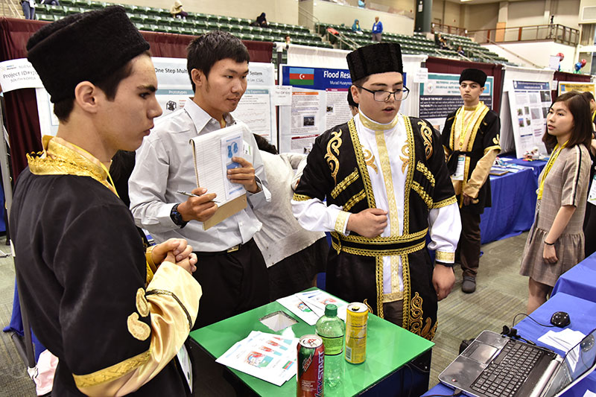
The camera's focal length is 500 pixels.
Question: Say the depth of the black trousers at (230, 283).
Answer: about 172 cm

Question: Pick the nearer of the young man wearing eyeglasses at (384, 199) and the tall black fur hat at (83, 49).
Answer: the tall black fur hat

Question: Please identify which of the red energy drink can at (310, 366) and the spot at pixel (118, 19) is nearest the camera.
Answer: the spot at pixel (118, 19)

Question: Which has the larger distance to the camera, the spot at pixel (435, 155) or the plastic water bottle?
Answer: the spot at pixel (435, 155)

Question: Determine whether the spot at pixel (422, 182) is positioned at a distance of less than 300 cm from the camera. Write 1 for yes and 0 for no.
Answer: 1

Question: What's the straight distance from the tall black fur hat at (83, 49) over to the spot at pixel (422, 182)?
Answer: about 113 cm

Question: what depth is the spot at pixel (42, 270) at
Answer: about 90 cm

